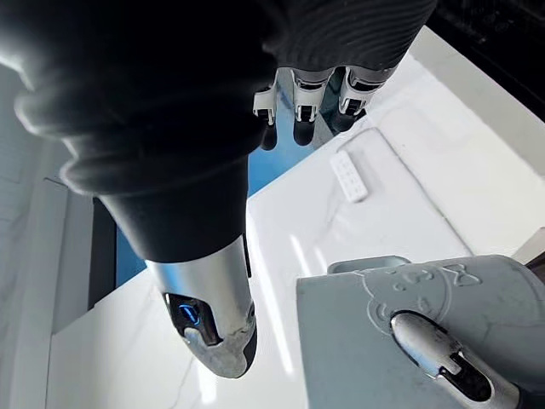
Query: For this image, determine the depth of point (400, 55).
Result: Depth: 9.4cm.
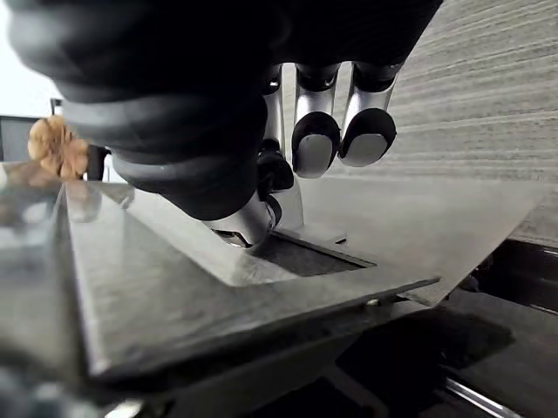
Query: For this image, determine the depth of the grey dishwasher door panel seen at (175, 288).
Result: Depth: 9.6cm.
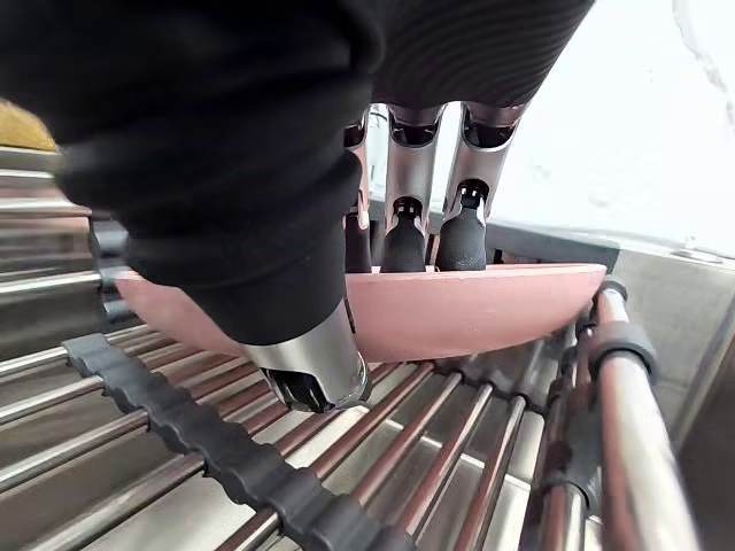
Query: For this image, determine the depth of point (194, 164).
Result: Depth: 4.6cm.
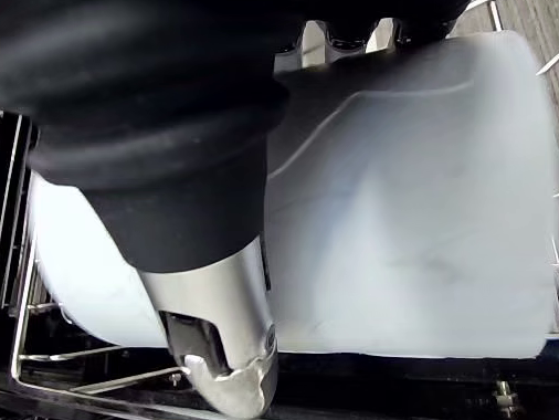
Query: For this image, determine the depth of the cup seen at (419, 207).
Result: Depth: 7.6cm.
